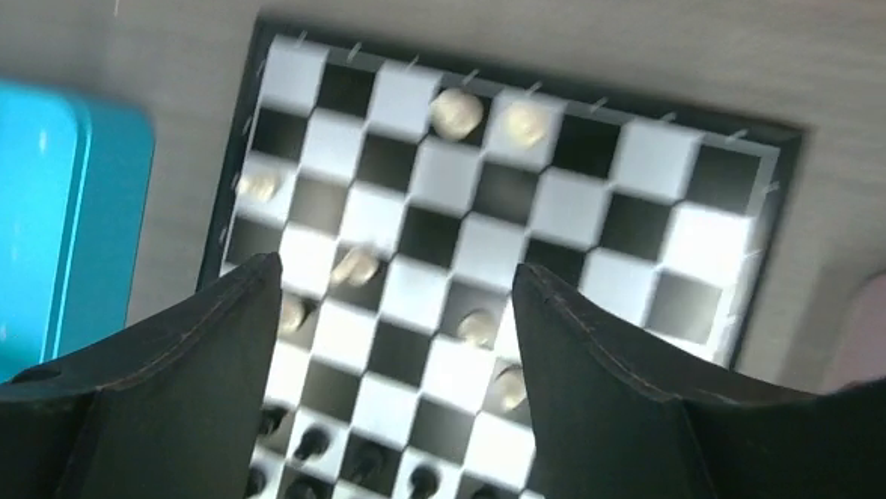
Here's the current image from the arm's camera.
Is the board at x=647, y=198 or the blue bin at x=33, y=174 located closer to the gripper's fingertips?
the board

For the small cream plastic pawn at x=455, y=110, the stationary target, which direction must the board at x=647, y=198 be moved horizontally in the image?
left

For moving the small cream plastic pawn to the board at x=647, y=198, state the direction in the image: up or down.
down

